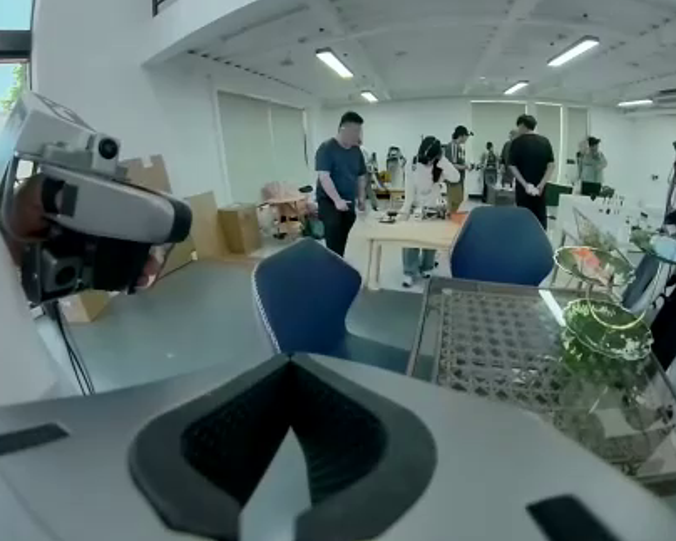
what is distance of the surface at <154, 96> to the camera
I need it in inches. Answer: I'd say 79.3 in.
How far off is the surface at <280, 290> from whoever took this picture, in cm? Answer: I'd say 63.9 cm.
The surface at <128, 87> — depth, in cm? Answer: Maybe 167.0 cm.
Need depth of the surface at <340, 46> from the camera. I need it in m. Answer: 2.765 m from the camera.
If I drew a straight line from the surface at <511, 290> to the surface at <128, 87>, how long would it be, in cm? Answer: 350.8 cm
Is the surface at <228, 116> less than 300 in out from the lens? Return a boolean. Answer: True
